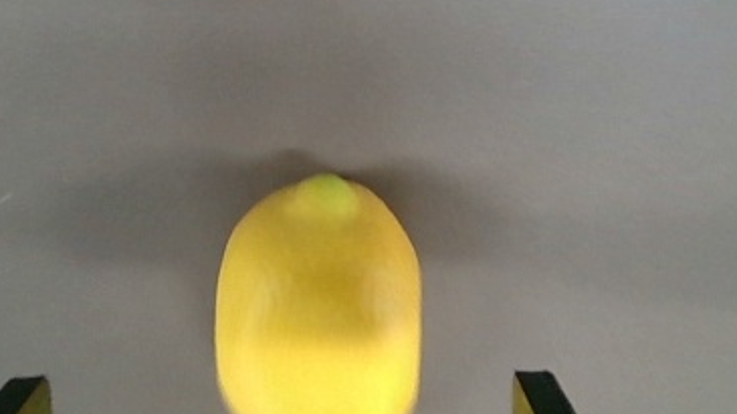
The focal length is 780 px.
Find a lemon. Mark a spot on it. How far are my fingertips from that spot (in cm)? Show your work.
Where the fingertips would meet: at (282, 386), depth ≈ 16.4 cm
Lemon: at (320, 322), depth ≈ 20.1 cm
Ahead = object depth - fingertip depth = 20.1 - 16.4 = 3.7 cm
Right of the fingertips ≈ 0.7 cm
Down from the fingertips ≈ -0.3 cm
Distance = sqrt(ahead^2 + right^2 + down^2) = sqrt(3.7^2 + 0.7^2 + (-0.3)^2) = 3.8 cm
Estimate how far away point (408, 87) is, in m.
0.240
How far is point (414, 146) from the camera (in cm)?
24.5
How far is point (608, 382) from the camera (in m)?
0.263
